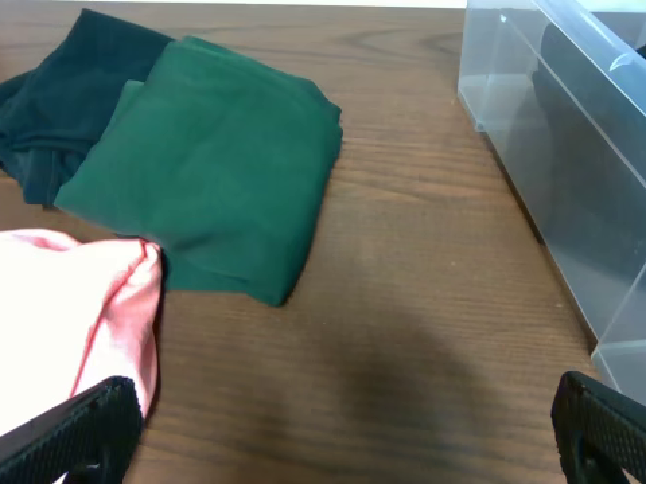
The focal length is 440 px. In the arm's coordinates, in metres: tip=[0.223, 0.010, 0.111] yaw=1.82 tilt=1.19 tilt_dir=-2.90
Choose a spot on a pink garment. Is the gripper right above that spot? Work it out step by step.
Pink garment: at (28, 303)
Spot straight below the gripper: below the image
Offset right in the image: about -0.141 m
Offset up in the image: about 0.074 m
Image right, in the arm's axes = (cos(yaw), sin(yaw)) = (cos(1.82), sin(1.82)) = (-0.247, 0.969)
Image up, in the arm's axes = (-sin(yaw), cos(yaw)) = (-0.969, -0.247)
Move = offset right * image right + offset up * image up = -0.141 * (-0.247, 0.969) + 0.074 * (-0.969, -0.247) = (-0.037, -0.155) m
Goal = tip + move = (0.223, 0.010) + (-0.037, -0.155) = (0.186, -0.145) m
Length of the move = sqrt((-0.037)^2 + (-0.155)^2) = 0.159 m
Lined up (within 0.02 m)? 0.159 >= 0.02, so no
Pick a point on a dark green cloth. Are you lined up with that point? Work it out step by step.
Dark green cloth: at (202, 175)
Spot straight below the gripper: below the image
Offset right in the image: about -0.072 m
Offset up in the image: about 0.148 m
Image right, in the arm's axes = (cos(yaw), sin(yaw)) = (cos(1.82), sin(1.82)) = (-0.247, 0.969)
Image up, in the arm's axes = (-sin(yaw), cos(yaw)) = (-0.969, -0.247)
Move = offset right * image right + offset up * image up = -0.072 * (-0.247, 0.969) + 0.148 * (-0.969, -0.247) = (-0.126, -0.106) m
Goal = tip + move = (0.223, 0.010) + (-0.126, -0.106) = (0.097, -0.096) m
Length of the move = sqrt((-0.126)^2 + (-0.106)^2) = 0.165 m
Lined up (within 0.02 m)? 0.165 >= 0.02, so no
